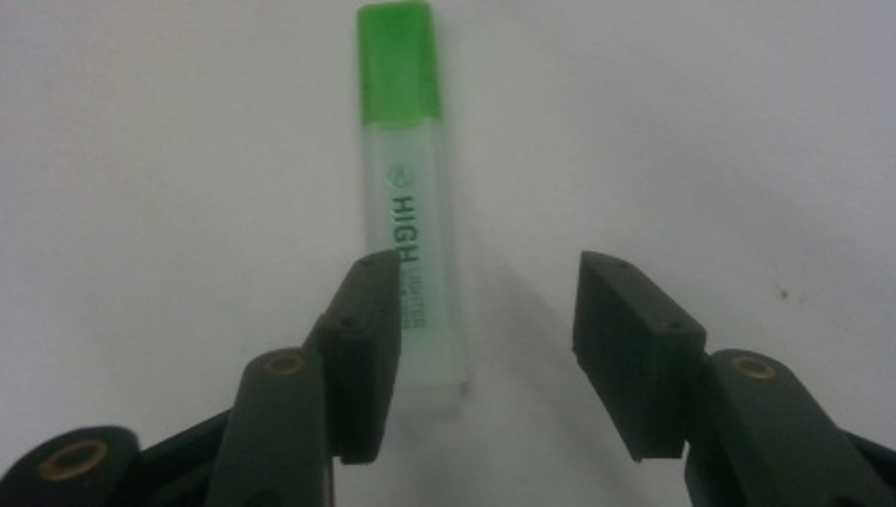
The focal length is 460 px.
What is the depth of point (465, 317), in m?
0.139
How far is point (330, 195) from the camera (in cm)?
14.6
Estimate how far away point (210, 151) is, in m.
0.150
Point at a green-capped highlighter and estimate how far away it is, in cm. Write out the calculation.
Location: (396, 41)
Endpoints: (367, 208), (443, 201)
Size in pixels = sqrt((443 - 367)^2 + (208 - 201)^2) = 76 px
Actual size ≈ 2.3 cm
Distance = focal length * actual size / size in pixels = 460 * 2.3 / 76 = 13.9 cm
